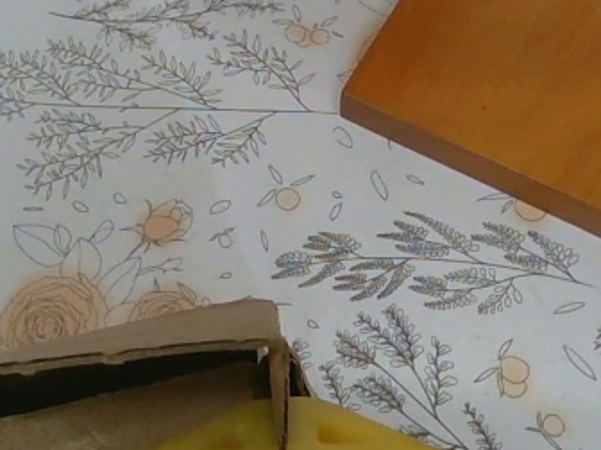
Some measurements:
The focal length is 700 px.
depth of pixel (x=387, y=229)
Use a full sentence. -> Pixel (x=387, y=229) appears at a camera distance of 0.259 metres.
What depth would a depth sensor at the camera report for pixel (x=562, y=163)? Use a full sentence. -> From the viewpoint of this photo, pixel (x=562, y=163) is 0.247 metres away.
Estimate how far from the lens pixel (x=306, y=88) is. Use a full sentence. -> The camera is separated from pixel (x=306, y=88) by 0.283 metres.
What depth does the camera see pixel (x=396, y=381) at? Use a full sentence. -> Pixel (x=396, y=381) appears at a camera distance of 0.239 metres.
Compute the depth of pixel (x=426, y=156) in camera coordinates. Use a full sentence. -> The range from the camera to pixel (x=426, y=156) is 0.268 metres.
